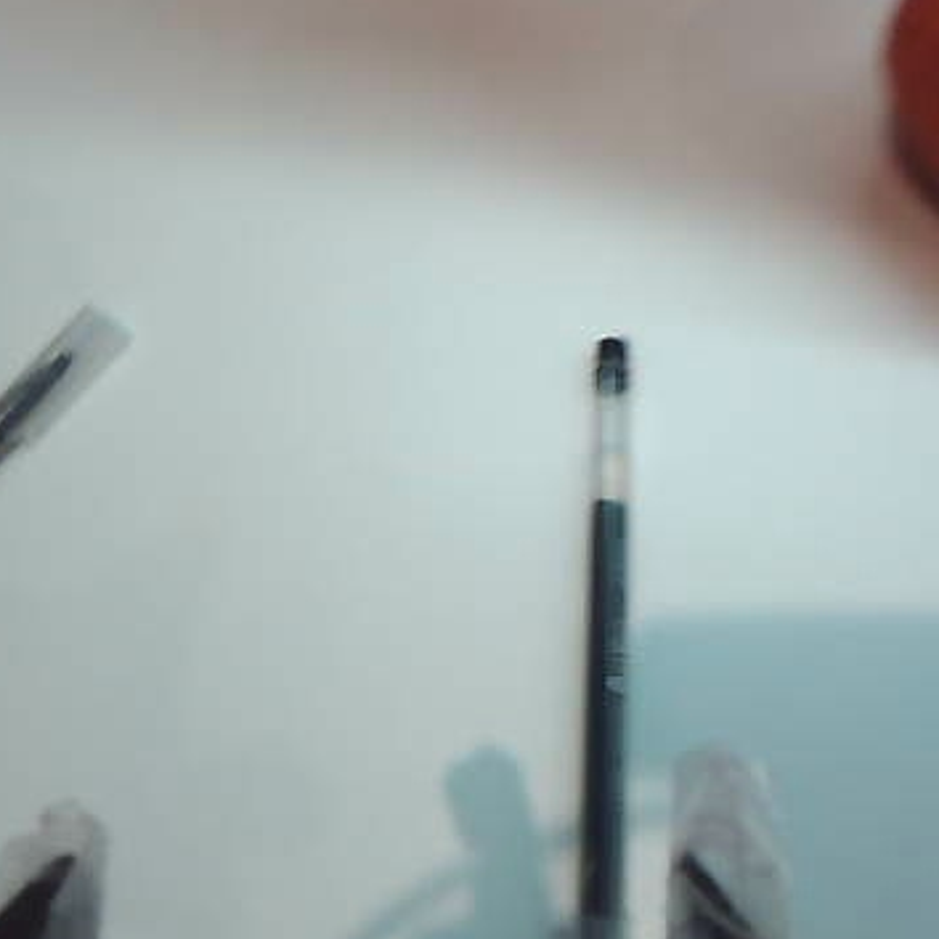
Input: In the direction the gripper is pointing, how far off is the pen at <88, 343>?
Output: 19.6 cm
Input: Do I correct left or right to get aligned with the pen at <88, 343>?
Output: Left
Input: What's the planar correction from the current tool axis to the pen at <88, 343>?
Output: Left 9.3 cm; down 6.0 cm
